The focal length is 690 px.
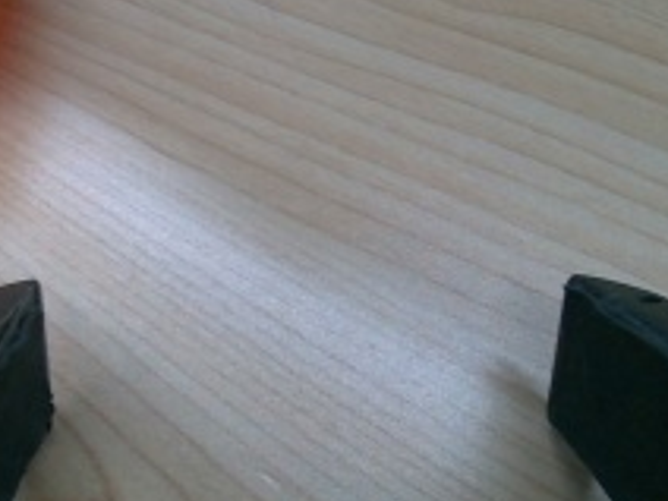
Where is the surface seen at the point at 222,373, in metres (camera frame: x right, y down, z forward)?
(-0.018, 0.020, 0.107)

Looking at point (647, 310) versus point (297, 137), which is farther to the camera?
point (297, 137)

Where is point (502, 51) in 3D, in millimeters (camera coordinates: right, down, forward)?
(34, -41, 148)

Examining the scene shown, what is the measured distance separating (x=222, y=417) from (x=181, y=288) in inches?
0.92

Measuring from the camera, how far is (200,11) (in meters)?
0.146

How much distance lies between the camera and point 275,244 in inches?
4.72

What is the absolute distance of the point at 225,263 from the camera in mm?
117

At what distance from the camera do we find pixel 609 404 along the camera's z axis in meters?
0.084

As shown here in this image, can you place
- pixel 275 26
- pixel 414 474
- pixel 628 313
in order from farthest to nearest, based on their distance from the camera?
1. pixel 275 26
2. pixel 414 474
3. pixel 628 313

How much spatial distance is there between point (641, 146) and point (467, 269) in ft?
0.148

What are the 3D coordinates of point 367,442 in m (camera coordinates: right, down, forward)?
(0.005, 0.029, 0.105)

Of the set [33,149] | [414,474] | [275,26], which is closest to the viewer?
[414,474]

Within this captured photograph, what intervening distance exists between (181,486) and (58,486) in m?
0.018

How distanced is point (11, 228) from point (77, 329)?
0.024 metres

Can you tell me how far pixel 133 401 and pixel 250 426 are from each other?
19 mm

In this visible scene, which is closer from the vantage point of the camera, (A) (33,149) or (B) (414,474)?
(B) (414,474)

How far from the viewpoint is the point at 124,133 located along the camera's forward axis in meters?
0.128

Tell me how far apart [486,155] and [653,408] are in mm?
67

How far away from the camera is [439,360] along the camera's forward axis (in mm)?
113

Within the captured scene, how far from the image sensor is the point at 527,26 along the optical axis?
0.152 meters

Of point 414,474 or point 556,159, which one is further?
point 556,159

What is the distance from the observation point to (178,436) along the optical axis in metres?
0.101

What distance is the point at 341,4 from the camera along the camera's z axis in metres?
0.151
